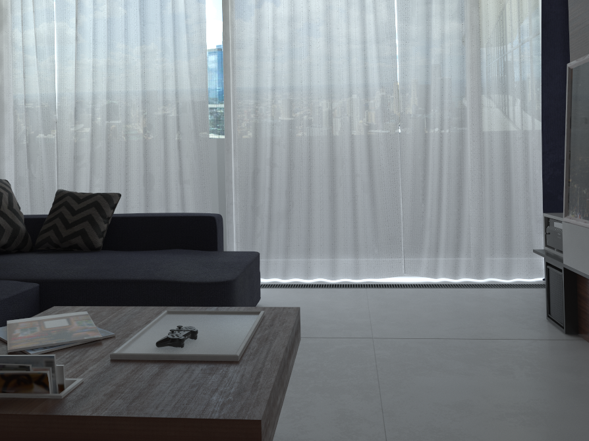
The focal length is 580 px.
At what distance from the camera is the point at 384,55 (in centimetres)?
379

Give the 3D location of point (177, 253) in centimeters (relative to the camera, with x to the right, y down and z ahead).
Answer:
(-63, 18, 316)

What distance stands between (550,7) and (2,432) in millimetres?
3757

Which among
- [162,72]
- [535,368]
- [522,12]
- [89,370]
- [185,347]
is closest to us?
[89,370]

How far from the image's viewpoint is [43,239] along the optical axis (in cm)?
326

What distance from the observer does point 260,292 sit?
333 centimetres

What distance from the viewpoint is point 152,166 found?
403 centimetres

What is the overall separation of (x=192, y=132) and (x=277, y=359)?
288 cm

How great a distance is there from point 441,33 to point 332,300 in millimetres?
1862

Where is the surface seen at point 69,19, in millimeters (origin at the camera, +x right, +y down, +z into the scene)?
(-1607, -1431, 4006)

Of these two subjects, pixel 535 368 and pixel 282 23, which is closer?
pixel 535 368

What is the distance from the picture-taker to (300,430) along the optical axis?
1790 mm

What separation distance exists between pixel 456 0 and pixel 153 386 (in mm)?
3325

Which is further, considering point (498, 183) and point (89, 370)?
point (498, 183)

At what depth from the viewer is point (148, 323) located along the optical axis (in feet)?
5.54

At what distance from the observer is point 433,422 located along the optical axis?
6.00 feet

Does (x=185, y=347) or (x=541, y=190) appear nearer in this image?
(x=185, y=347)

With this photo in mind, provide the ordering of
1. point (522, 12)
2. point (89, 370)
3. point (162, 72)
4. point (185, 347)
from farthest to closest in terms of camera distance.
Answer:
point (162, 72)
point (522, 12)
point (185, 347)
point (89, 370)

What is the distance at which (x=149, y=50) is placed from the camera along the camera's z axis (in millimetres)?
3957

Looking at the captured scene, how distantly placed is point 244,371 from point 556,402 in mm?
1186

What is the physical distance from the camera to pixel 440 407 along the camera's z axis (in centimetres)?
194

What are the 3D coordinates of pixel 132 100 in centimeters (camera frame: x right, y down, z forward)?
(-114, -84, 402)

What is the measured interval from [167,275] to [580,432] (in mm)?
1674
